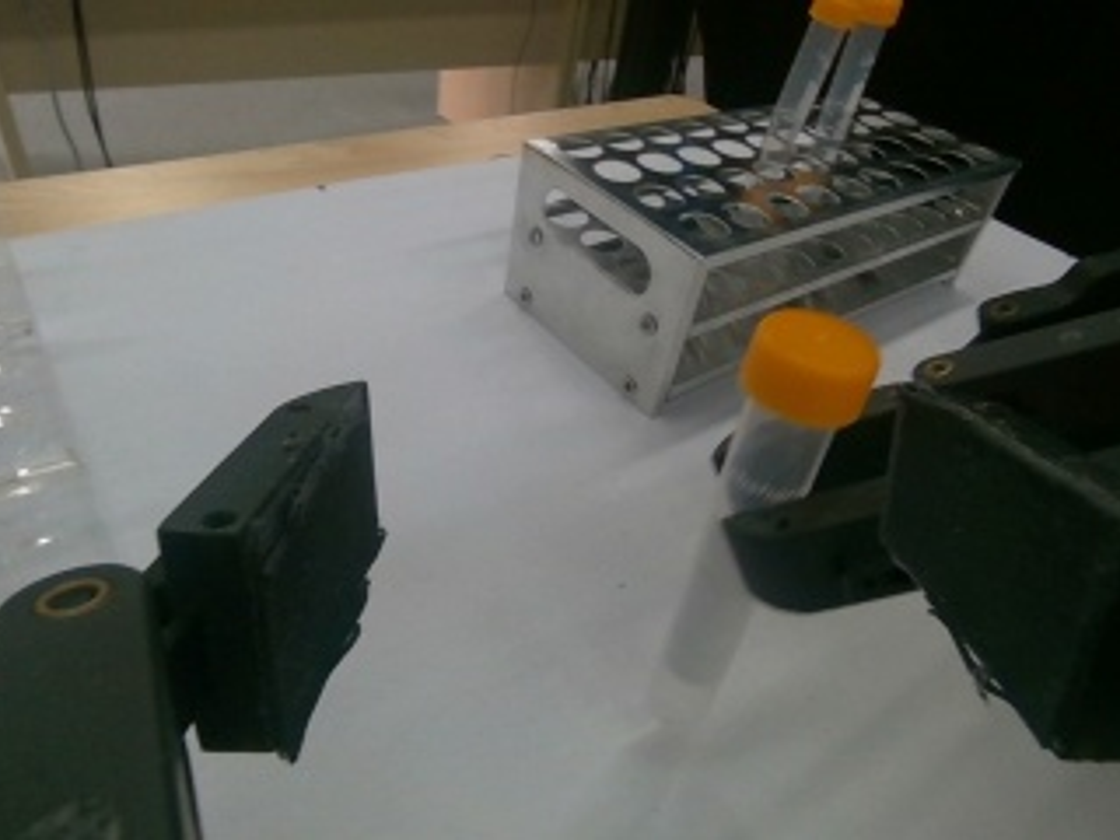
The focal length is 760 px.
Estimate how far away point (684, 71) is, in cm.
149.5
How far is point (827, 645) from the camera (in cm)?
23.4
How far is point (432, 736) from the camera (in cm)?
19.5
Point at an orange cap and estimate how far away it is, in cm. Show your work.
Pixel: (806, 376)
Opposite edges: (750, 345), (871, 390)
Size in the image = sqrt((871 - 750)**2 + (390 - 345)**2) = 129 px
Physical size ~ 2.1 cm
Distance from the camera = focal length * physical size / size in the image = 760 * 2.1 / 129 = 12.4 cm
